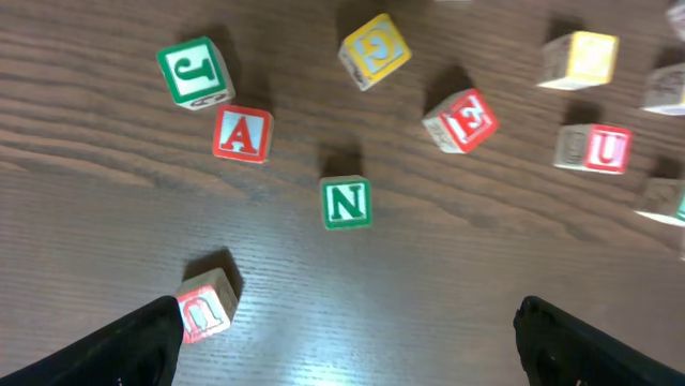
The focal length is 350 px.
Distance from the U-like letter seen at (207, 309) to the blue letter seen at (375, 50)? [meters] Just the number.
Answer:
0.183
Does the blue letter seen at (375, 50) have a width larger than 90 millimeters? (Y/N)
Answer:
N.
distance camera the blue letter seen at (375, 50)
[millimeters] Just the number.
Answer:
202
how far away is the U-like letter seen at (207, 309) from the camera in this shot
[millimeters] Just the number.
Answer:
209
